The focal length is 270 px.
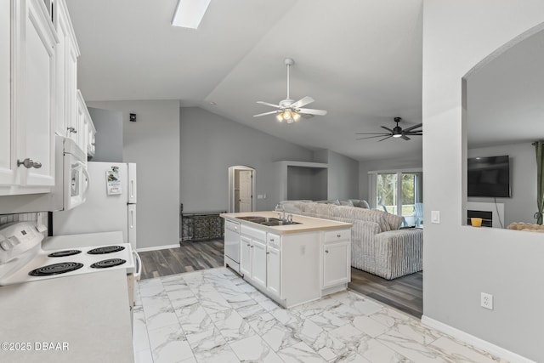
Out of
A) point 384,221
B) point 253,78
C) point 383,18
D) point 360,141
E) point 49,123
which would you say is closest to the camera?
point 49,123

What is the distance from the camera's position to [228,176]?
7324 millimetres

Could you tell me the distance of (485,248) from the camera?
6.95ft

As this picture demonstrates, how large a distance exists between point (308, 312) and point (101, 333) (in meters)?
2.33

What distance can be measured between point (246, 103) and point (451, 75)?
431 cm

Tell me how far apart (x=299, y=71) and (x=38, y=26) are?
3.71 metres

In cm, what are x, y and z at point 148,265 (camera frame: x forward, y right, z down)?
(441, -204, 139)

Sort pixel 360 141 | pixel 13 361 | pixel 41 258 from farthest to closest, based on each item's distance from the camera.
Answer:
pixel 360 141 > pixel 41 258 > pixel 13 361

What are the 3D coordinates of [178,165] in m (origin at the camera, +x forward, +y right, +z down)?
(5.76, -2.02, -0.35)

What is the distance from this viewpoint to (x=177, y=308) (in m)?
2.90

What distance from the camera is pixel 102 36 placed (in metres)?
2.83

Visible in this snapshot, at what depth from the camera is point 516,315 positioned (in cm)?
195

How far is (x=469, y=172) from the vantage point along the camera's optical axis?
6.00m

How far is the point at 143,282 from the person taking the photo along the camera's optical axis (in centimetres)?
363

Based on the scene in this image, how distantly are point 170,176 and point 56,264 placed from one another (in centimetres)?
425

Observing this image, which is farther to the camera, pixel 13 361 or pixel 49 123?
pixel 49 123

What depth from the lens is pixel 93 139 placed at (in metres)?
3.36

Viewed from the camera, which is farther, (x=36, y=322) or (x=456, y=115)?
(x=456, y=115)

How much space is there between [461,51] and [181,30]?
277cm

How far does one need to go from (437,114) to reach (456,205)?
83 centimetres

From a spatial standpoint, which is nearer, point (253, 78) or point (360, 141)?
point (253, 78)

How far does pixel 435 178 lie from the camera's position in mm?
2438

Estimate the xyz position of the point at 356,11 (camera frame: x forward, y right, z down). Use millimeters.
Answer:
(2799, 885, -1780)
